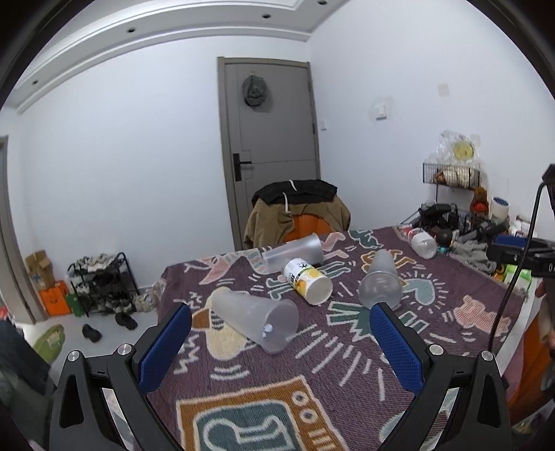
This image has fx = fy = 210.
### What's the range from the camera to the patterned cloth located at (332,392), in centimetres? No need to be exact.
The patterned cloth located at (332,392) sits about 23 centimetres away.

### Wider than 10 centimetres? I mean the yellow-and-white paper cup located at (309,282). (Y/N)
N

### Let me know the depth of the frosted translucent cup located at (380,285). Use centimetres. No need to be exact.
36 centimetres from the camera.

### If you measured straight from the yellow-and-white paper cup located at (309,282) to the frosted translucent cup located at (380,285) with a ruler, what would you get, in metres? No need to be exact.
0.14 metres or so.

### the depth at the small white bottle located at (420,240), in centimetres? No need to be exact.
It's roughly 53 centimetres from the lens.

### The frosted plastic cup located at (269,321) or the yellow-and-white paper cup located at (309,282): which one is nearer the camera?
It's the frosted plastic cup.

